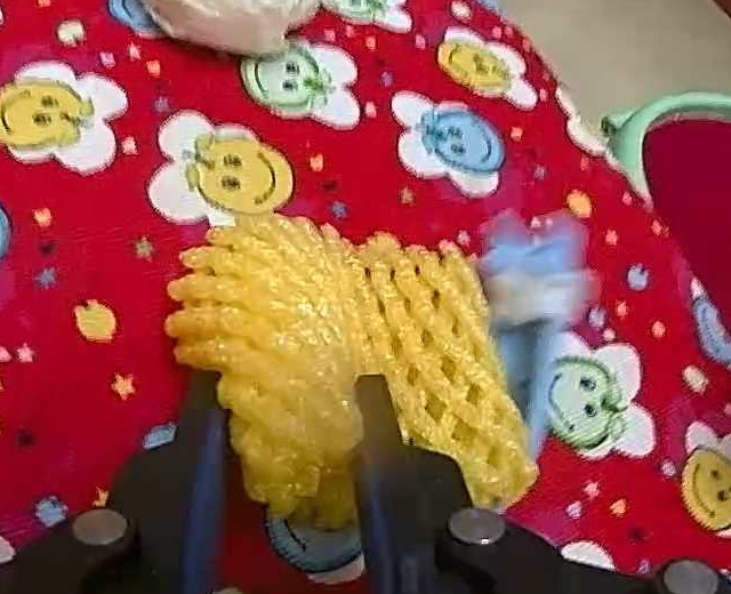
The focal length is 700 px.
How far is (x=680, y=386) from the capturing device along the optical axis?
189mm

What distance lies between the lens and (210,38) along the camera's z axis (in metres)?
0.183

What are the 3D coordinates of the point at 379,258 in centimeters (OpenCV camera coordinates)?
(0.3, -0.8, 14.3)

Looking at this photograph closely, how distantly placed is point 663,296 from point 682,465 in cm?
5.5

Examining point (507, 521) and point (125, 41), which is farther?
point (125, 41)

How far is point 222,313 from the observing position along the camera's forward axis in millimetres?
120

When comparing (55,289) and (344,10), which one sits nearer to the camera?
(55,289)

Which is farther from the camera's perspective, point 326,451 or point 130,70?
point 130,70

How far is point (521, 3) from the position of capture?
56.02 inches

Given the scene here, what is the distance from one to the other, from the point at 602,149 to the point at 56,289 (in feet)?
0.610

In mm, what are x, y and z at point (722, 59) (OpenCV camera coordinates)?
(1015, -626, 1704)

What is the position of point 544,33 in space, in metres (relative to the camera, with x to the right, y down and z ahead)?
(0.391, -0.549, 1.390)

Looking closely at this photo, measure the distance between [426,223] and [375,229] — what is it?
0.016 meters

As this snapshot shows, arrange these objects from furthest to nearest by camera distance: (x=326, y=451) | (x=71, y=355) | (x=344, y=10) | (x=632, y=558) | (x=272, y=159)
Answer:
1. (x=344, y=10)
2. (x=272, y=159)
3. (x=632, y=558)
4. (x=71, y=355)
5. (x=326, y=451)

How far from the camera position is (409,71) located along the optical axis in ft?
0.724

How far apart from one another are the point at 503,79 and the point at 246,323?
0.519 feet

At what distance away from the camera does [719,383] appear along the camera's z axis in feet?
0.648

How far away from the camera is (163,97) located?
17.8cm

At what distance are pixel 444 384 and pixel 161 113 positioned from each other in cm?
10.4

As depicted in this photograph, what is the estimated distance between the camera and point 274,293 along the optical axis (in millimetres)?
125

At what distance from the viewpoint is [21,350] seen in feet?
0.428

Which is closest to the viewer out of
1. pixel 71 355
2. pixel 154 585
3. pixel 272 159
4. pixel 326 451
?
pixel 154 585

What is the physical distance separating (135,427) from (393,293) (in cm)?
5.8
